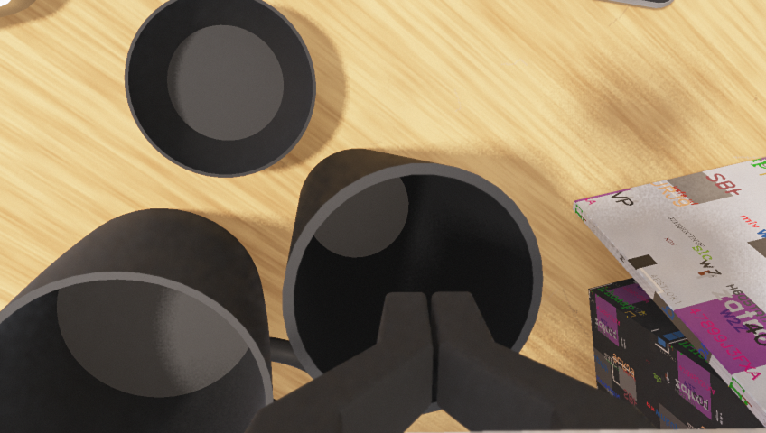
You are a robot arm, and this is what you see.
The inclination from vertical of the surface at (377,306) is 6°.
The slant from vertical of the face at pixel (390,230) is 90°.
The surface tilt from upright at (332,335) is 6°.
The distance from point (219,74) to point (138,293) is 9.7 cm.
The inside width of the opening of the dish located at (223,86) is 6.6 cm.
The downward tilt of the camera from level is 72°.
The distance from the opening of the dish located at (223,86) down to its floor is 2.5 cm.
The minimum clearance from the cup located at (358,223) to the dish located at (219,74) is 1.3 cm.
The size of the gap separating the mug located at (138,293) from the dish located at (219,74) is 2.1 cm.
